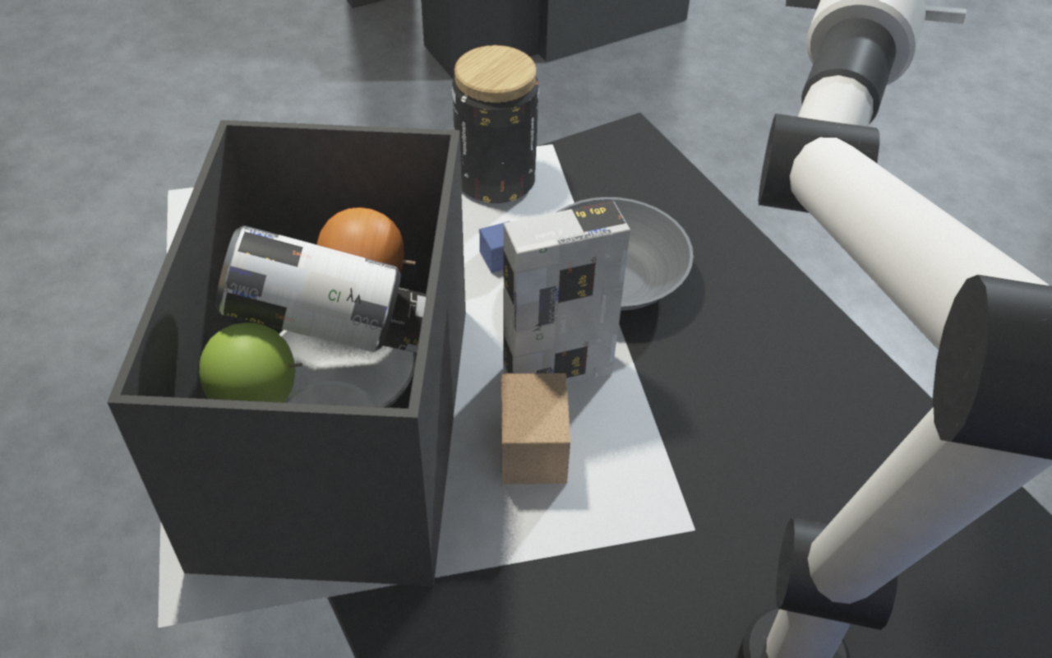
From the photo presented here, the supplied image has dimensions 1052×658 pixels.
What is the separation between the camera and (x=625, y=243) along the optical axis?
0.854 m

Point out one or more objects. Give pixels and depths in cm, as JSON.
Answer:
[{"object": "jar", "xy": [496, 122], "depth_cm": 105.4}, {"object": "can", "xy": [307, 289], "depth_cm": 73.5}]

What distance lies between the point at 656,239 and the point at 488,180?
0.620 feet

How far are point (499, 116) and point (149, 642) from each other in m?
0.980

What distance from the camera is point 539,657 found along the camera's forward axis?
791mm

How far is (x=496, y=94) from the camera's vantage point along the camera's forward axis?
1033 mm

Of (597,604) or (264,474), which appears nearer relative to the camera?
(264,474)

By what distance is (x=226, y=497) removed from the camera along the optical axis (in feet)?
2.448

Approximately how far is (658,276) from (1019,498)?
1.265ft

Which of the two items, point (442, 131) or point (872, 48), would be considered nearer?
point (872, 48)

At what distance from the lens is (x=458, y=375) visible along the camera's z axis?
0.970m

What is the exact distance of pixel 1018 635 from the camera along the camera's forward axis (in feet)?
2.658

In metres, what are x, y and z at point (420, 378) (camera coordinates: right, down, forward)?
(-0.070, 0.033, 0.688)

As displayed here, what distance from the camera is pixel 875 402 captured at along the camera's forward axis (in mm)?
963

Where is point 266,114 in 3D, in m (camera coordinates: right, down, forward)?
(-0.595, -0.491, 2.392)

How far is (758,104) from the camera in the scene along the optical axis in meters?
2.454

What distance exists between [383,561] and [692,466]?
0.283 meters

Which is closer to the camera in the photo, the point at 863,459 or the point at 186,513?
the point at 186,513
